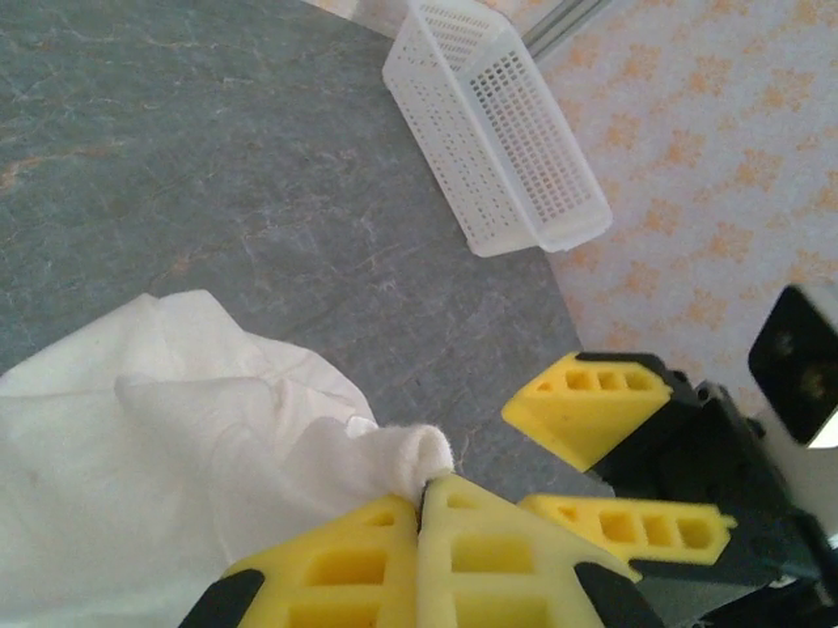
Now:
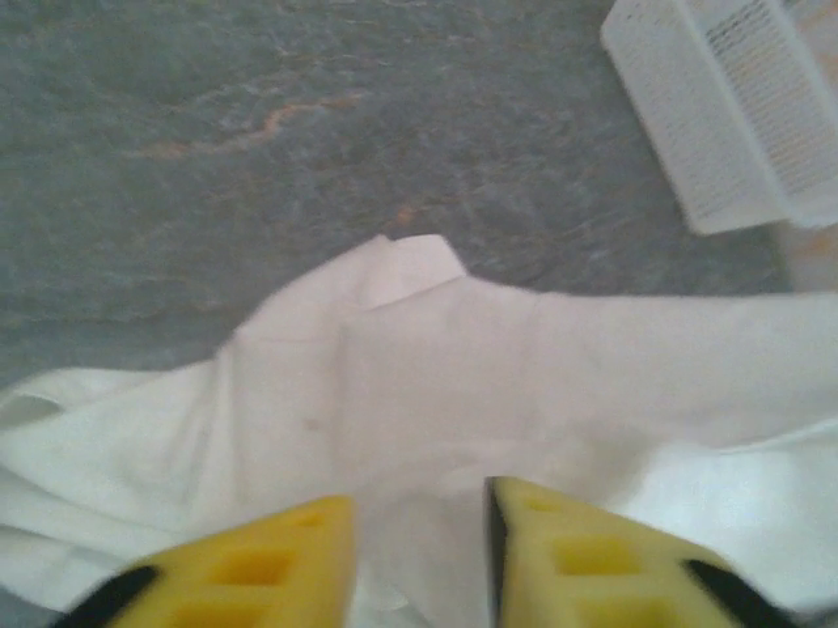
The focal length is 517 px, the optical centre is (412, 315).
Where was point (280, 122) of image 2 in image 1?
[22, 175]
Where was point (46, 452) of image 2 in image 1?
out of view
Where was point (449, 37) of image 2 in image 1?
[225, 79]
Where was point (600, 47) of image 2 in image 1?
[383, 87]
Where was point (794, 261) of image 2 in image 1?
[563, 271]
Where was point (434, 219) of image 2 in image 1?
[212, 267]
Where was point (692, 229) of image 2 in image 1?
[473, 252]
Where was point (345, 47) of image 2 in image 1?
[101, 91]
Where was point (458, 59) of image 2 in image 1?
[236, 101]
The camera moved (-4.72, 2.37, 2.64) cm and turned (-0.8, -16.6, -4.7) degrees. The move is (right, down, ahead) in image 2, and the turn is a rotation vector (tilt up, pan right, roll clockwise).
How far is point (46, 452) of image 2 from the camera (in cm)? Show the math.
Match in image 1: out of view, so can't triangulate
Estimated depth ≈ 23.3 cm
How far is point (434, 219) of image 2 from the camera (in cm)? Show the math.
Match in image 1: (212, 267)
Lens distortion: small
Without the rotation = (212, 267) rotated by (0.8, 16.6, 4.7) degrees = (375, 254)
Shift in x = 375 − 434 = -59 px
Pixels from centre = 375 − 412 = -37 px
Depth = (focal length × move right − pixels from centre × move ahead) ÷ shift = (517 × (-4.72) − (-37) × 2.64) ÷ (-59) = (-2440.24 − (-97.68)) ÷ (-59) = -2342.56 ÷ (-59) = 39.7 cm
